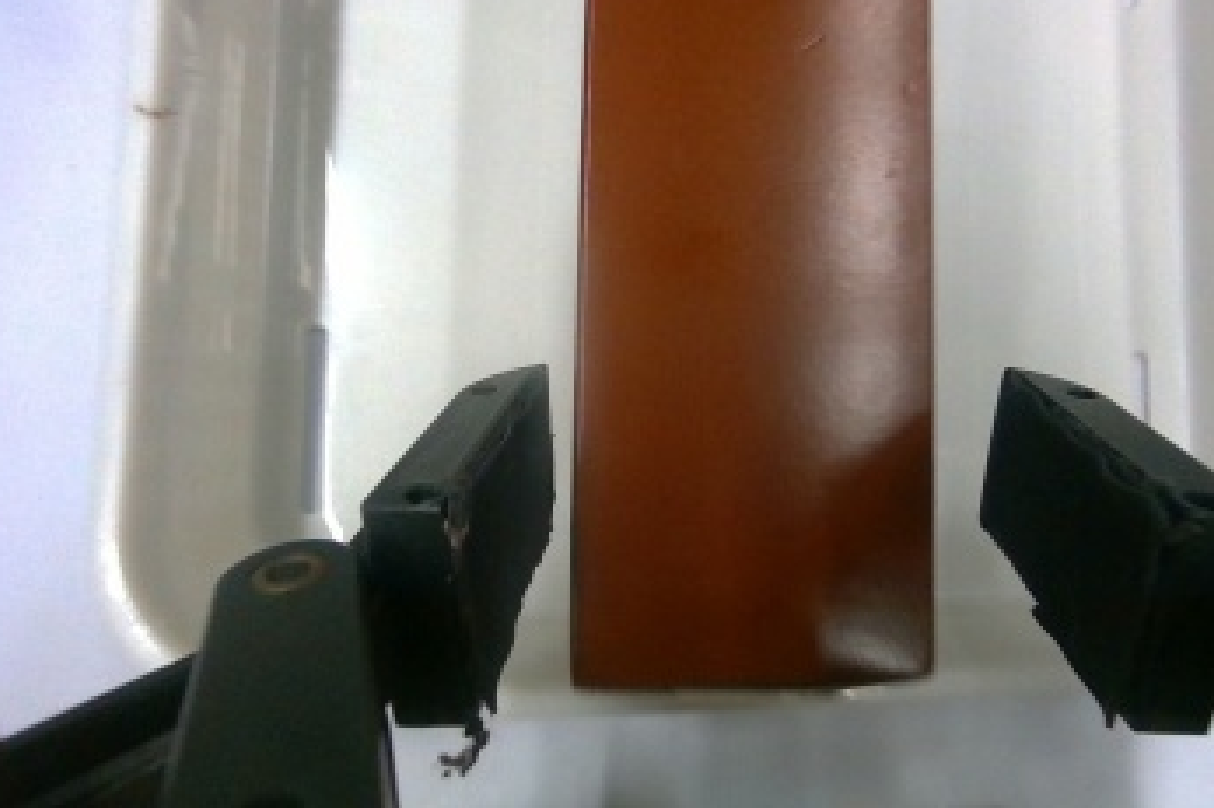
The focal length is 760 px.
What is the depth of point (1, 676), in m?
0.135
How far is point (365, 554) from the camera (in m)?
0.068
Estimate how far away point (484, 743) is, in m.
0.143
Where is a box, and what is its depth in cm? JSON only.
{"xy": [750, 320], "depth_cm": 9.9}
